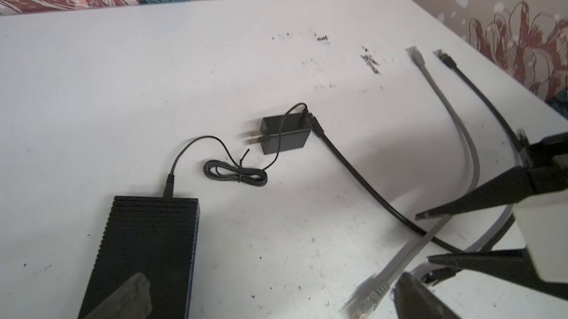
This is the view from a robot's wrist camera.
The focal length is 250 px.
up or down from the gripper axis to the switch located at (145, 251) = down
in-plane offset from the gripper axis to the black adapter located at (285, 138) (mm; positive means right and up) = (20, -31)
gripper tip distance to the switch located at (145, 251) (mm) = 129
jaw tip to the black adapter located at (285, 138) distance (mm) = 183
